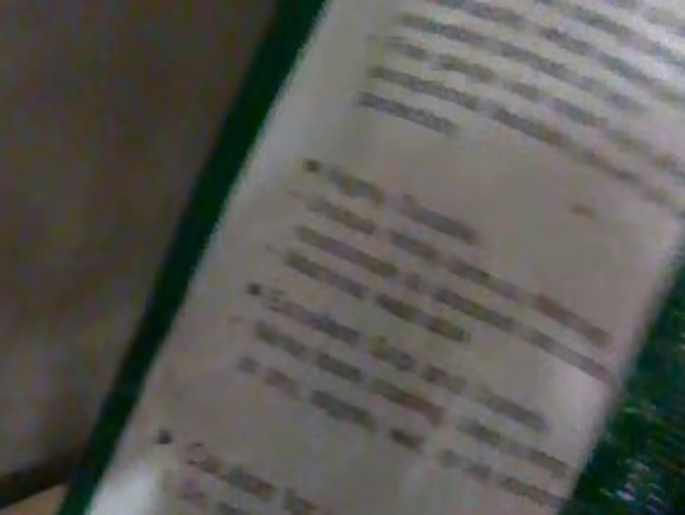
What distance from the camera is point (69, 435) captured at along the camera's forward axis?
13.2 centimetres

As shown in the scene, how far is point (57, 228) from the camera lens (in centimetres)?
12.8

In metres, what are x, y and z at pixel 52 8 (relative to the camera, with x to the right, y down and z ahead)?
(-0.046, -0.039, 0.124)

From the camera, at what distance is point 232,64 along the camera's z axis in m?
0.126

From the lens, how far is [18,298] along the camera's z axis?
12.9 centimetres

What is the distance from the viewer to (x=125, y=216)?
0.421 ft

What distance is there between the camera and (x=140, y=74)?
0.126 m

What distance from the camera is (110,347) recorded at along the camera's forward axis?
131 mm

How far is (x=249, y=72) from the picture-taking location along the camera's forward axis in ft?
0.412

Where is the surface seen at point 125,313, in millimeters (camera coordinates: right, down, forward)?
(-36, 9, 130)

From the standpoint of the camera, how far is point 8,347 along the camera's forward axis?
13.0 centimetres

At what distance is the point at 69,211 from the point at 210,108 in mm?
29

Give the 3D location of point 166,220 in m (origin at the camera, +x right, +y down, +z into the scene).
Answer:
(-0.029, -0.006, 0.129)
